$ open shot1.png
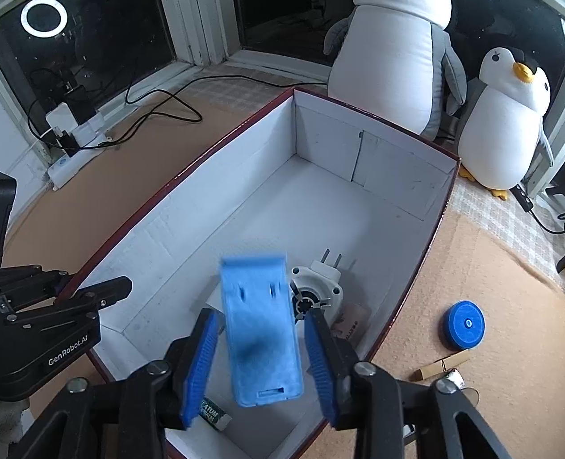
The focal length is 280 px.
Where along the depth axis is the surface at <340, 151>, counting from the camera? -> ~30.9 cm
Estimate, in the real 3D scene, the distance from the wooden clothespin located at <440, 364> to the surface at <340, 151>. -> ~25.0 cm
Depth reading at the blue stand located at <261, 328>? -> ~11.8 cm
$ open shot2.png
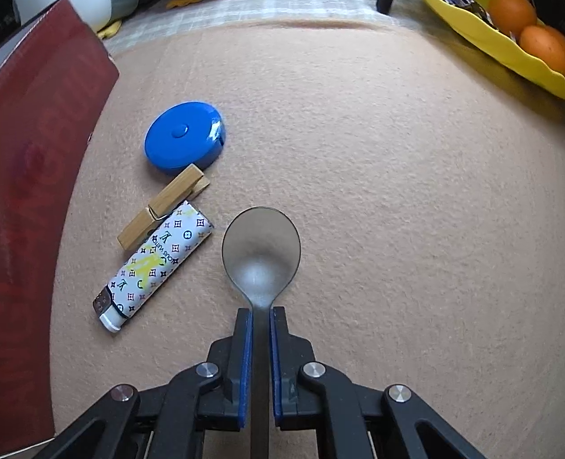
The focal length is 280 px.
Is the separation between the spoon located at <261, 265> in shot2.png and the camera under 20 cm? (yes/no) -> yes
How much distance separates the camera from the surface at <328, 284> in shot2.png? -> ~13.2 cm
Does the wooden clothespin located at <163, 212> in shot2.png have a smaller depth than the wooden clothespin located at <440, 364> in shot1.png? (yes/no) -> yes
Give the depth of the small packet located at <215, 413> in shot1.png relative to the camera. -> ~18.2 cm
